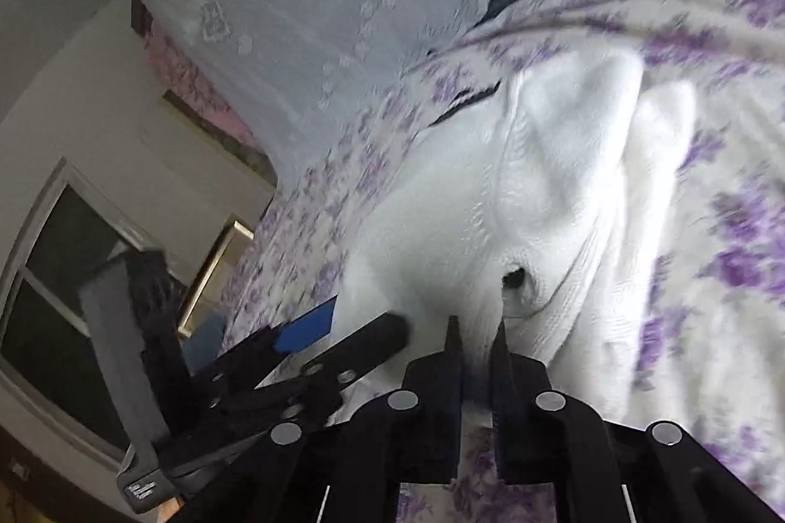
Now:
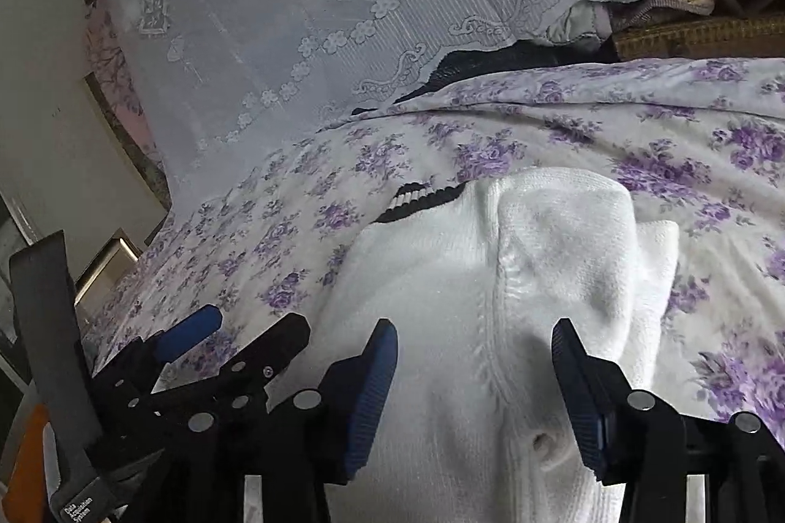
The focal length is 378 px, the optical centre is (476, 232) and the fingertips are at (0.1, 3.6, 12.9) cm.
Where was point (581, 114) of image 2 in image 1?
[611, 7]
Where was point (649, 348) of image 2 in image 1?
[662, 193]
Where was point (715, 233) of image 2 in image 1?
[732, 87]
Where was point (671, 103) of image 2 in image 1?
out of view
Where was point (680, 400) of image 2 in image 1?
[690, 237]
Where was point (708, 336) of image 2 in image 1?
[727, 179]
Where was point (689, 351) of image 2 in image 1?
[706, 193]
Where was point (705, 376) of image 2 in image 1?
[719, 214]
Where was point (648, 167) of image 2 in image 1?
[673, 41]
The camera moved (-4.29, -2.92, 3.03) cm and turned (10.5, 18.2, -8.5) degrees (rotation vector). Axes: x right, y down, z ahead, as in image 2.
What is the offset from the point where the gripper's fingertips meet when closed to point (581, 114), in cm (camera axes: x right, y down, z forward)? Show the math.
In image 1: (611, 7)
Lens distortion: too large to triangulate
Estimated depth ≈ 30.0 cm
Right of the camera ≈ 8.9 cm
Down from the camera ≈ -10.0 cm
Offset = (right, down, depth) - fingertips = (8.9, -10.0, 30.0) - (0.1, 3.6, 12.9) = (8.8, -13.6, 17.1) cm
Would the fingertips close on that exact spot? no
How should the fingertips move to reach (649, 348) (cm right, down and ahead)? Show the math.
In image 1: (662, 193)
Lens distortion: noticeable, but triangulation still works here
Corrected for the turn = (662, 193) rotated by (-10.5, -18.2, 8.5) degrees = (528, 280)
Disparity in x = 528 - 649 = -121 px
Pixels from centre = 528 - 476 = 52 px
Depth = (focal length · move right - pixels from centre · move ahead) / disparity = (378 · (-4.29) - 52 · 3.03) / (-121) = (-1621.62 - 157.56) / (-121) = -1779.18 / (-121) = 14.7 cm
Right of the camera ≈ 7.6 cm
Down from the camera ≈ 5.0 cm
Offset = (right, down, depth) - fingertips = (7.6, 5.0, 14.7) - (0.1, 3.6, 12.9) = (7.5, 1.4, 1.8) cm
Would the fingertips close on that exact spot? no
